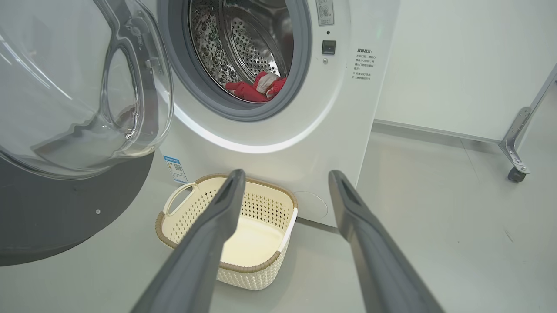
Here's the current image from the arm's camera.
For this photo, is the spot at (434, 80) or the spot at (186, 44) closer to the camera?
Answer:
spot at (186, 44)
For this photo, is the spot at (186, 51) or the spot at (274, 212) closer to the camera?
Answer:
spot at (186, 51)
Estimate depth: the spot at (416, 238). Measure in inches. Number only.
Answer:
21.4
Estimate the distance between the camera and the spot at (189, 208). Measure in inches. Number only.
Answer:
20.4
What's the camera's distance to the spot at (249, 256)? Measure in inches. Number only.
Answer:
20.0
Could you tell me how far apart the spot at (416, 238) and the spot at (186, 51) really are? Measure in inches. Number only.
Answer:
28.2
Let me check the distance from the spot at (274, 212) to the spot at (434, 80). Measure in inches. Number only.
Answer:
29.7
